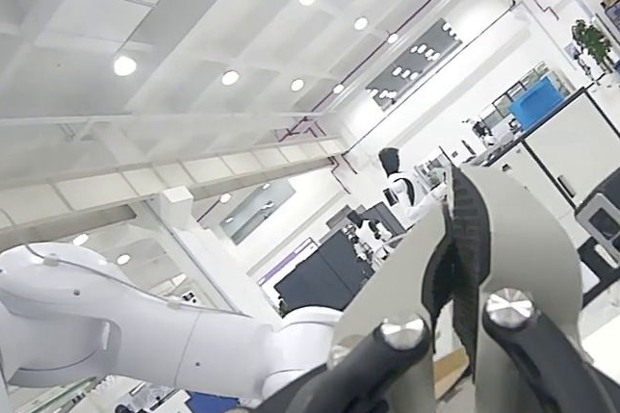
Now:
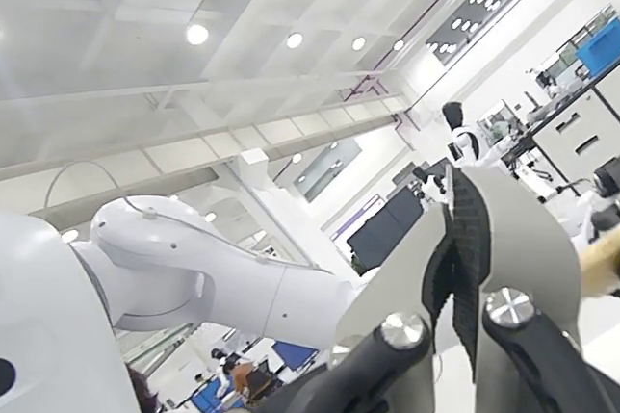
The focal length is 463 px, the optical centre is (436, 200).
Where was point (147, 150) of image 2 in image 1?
[58, 184]
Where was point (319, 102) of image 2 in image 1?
[252, 141]
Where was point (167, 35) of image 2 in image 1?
[92, 64]
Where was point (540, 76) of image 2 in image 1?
[476, 126]
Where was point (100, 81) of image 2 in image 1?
[16, 106]
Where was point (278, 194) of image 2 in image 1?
[202, 236]
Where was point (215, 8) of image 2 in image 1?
[146, 40]
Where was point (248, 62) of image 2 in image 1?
[182, 95]
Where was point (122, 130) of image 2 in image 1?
[37, 159]
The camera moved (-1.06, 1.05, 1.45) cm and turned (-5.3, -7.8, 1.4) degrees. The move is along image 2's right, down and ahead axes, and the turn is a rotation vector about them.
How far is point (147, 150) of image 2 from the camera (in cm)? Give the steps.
In image 1: (58, 184)
Lens distortion: too large to triangulate
Estimated depth: about 480.4 cm
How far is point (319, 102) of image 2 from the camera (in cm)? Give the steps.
In image 1: (252, 141)
Lens distortion: small
Without the rotation = (252, 141) rotated by (5.3, 7.8, -1.4) degrees = (318, 104)
Parallax in y = 104 - 102 = 2 px, too small to triangulate
Estimated depth: about 643.8 cm
